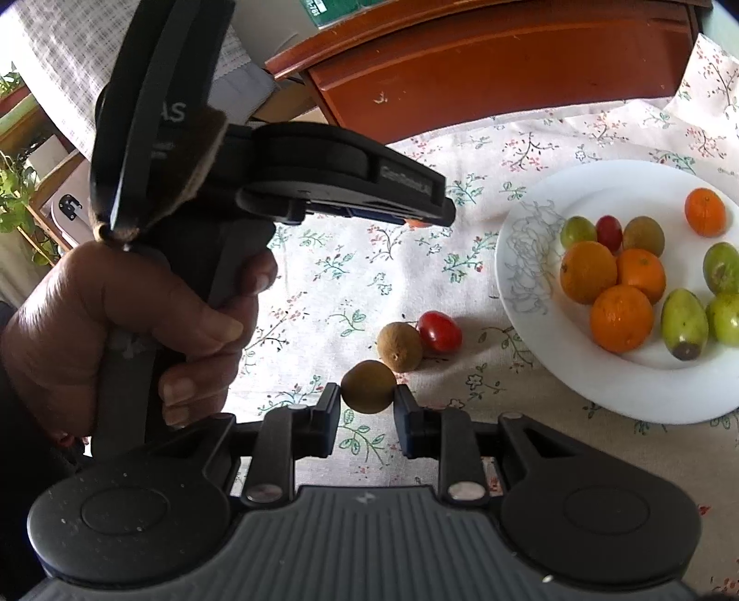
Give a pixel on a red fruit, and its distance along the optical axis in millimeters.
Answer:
(440, 330), 186 millimeters

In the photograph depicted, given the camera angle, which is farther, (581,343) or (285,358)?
(285,358)

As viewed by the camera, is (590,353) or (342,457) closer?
(590,353)

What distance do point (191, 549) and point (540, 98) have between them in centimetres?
40.2

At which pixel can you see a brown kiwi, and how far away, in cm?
[369, 385], 13.7 cm

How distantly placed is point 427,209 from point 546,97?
279 mm

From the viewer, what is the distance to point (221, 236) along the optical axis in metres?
0.123

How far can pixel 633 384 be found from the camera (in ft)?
0.393

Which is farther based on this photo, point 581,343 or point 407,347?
point 407,347

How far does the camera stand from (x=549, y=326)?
0.522 feet

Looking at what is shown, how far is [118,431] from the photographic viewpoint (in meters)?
0.105

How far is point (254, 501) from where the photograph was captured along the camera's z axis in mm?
54

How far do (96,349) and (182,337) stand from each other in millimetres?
36

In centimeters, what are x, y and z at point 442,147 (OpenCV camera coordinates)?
(8.0, -16.9, 32.2)

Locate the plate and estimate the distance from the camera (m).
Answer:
[522, 276], 0.184 m

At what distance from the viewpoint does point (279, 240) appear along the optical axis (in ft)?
1.196

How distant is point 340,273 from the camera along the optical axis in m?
0.281

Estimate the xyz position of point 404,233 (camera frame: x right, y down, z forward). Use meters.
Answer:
(0.032, -0.063, 0.274)

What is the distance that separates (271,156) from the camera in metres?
0.092

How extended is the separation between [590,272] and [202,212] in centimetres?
17.5
